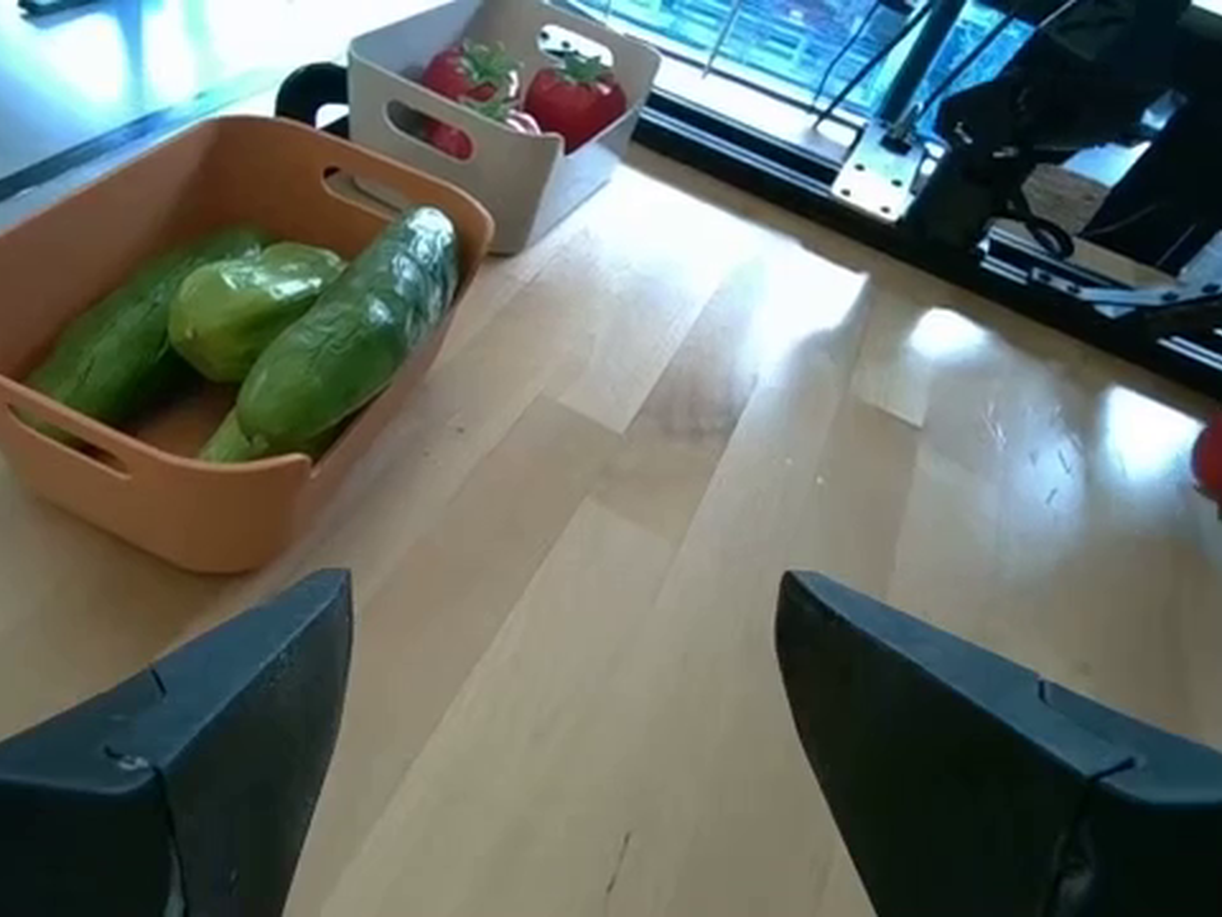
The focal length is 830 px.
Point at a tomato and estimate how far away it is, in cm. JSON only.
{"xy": [576, 103], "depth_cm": 54.4}
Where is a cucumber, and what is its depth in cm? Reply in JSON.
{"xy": [334, 357], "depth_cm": 27.9}
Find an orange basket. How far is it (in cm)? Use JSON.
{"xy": [215, 518], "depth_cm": 27.4}
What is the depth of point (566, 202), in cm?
52.2
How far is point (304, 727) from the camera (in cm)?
8.7
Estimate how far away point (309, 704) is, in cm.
8.9
